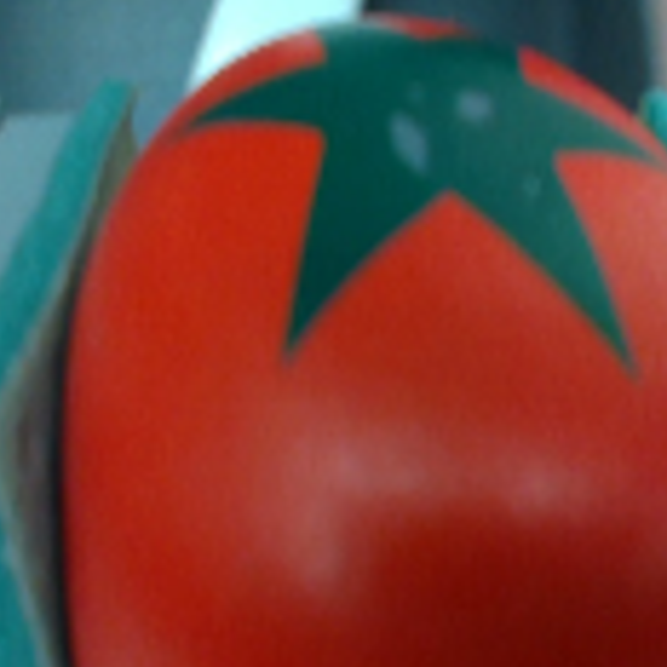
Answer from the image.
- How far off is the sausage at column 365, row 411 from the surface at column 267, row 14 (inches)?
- 2.6 inches
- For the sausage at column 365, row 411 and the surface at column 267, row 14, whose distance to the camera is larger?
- the surface at column 267, row 14
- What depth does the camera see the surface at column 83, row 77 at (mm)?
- 147 millimeters
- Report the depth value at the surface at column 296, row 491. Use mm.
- 42 millimeters
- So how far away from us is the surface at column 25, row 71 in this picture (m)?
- 0.145 meters
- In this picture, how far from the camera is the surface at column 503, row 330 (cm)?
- 4.4 centimeters
